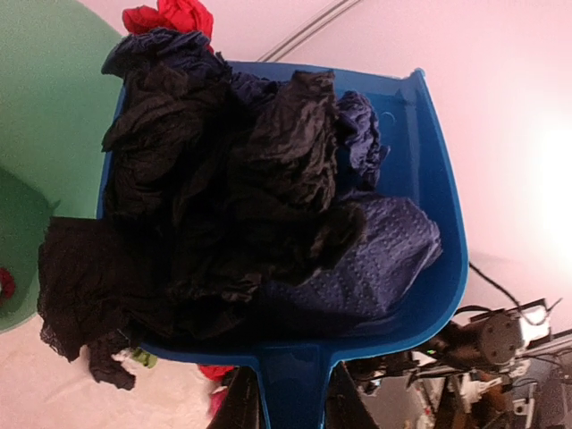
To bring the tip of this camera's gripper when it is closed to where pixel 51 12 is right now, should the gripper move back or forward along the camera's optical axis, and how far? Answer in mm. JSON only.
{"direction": "forward", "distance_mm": 60}

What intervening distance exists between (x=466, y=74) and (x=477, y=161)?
0.636 feet

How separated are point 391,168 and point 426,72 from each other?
2.071ft

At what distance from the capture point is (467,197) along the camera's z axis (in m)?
0.641

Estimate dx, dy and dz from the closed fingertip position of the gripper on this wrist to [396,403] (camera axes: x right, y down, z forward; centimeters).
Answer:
(30.8, 48.2, 65.3)

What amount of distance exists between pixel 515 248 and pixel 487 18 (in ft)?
1.724

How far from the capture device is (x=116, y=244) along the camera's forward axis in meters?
0.089

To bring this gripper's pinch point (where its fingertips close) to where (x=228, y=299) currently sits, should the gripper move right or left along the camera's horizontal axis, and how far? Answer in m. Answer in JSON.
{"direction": "left", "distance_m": 0.018}

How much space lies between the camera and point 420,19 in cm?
57.6

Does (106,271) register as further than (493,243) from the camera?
No

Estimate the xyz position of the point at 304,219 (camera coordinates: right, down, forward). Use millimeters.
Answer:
(5, 1, 83)

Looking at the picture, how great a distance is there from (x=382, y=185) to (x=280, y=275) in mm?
65

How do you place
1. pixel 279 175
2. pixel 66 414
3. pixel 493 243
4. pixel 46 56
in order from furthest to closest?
pixel 493 243, pixel 66 414, pixel 46 56, pixel 279 175

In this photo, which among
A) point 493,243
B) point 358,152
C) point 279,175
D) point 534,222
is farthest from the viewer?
point 493,243

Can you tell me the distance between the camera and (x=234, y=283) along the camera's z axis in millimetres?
83

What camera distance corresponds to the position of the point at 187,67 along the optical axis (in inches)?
3.79

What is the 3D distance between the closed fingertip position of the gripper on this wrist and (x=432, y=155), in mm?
94

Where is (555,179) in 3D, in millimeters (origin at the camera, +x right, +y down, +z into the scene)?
(585, -78, 511)

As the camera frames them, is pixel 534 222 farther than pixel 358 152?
Yes

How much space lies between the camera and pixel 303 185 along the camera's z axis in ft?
0.266

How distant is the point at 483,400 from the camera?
114.7cm

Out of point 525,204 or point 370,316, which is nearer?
point 370,316

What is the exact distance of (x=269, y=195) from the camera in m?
0.083

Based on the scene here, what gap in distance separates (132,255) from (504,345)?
14.46 inches

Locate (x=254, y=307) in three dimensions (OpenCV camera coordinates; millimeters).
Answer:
(-10, 28, 92)

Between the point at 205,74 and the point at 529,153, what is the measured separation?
0.709 m

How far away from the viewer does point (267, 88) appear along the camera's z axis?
0.332ft
